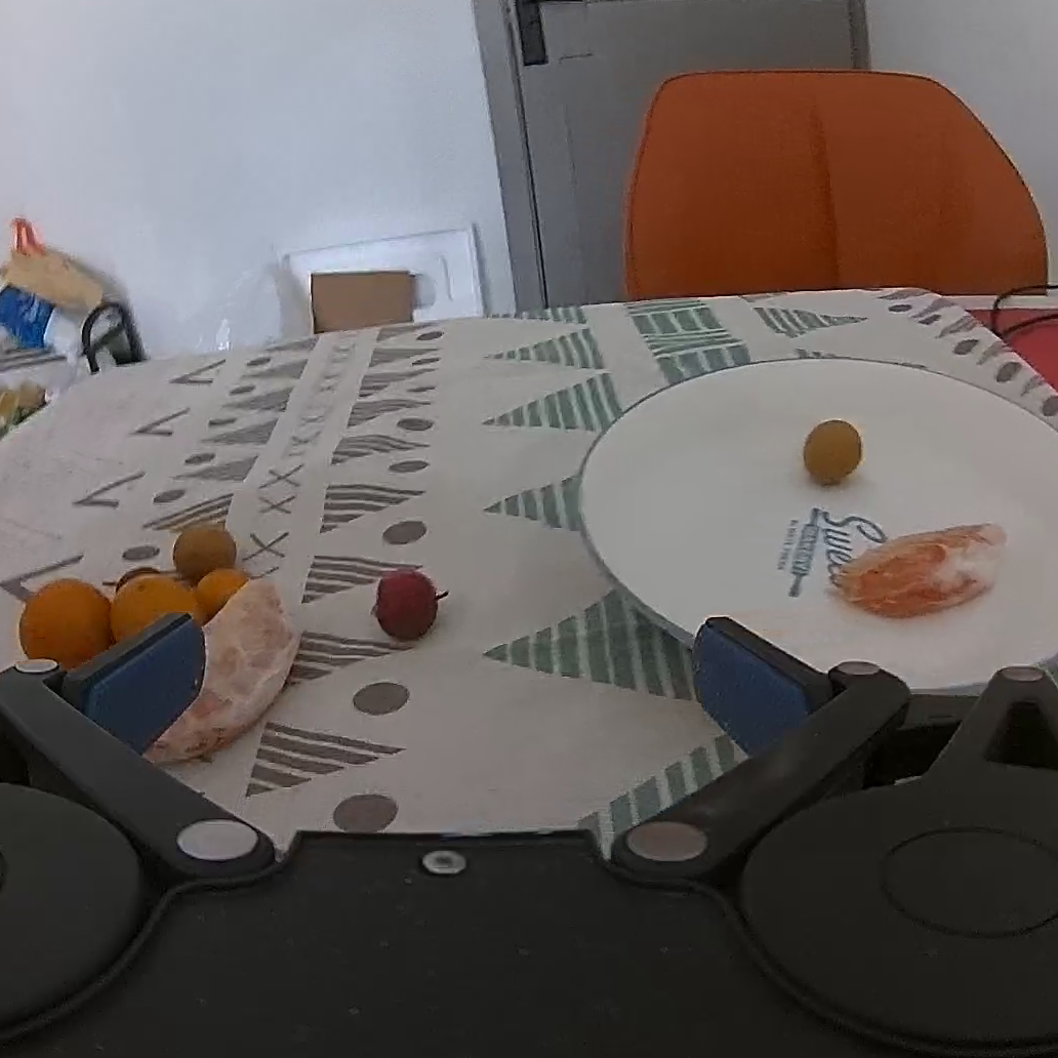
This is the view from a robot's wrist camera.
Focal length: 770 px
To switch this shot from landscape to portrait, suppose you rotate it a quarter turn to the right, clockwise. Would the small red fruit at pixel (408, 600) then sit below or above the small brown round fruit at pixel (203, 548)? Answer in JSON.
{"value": "below"}
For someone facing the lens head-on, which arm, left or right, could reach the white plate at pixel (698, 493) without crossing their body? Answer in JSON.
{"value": "left"}
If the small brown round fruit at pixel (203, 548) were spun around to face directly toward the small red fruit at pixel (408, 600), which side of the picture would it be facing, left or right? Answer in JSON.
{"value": "right"}
